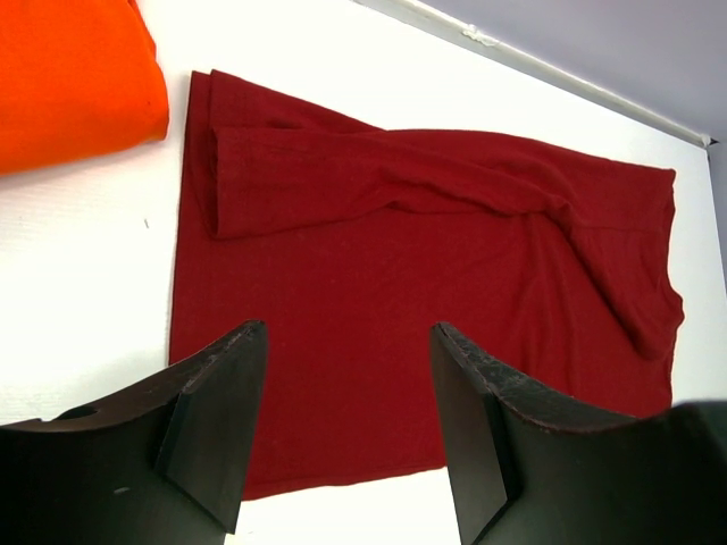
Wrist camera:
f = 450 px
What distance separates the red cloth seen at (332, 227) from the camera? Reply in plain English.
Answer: I'd estimate 14.6 inches.
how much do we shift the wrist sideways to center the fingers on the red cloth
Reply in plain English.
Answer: Maybe 0.9 inches left.
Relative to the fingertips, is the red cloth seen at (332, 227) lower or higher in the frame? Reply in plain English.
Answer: In the frame, the red cloth seen at (332, 227) appears higher than the fingertips.
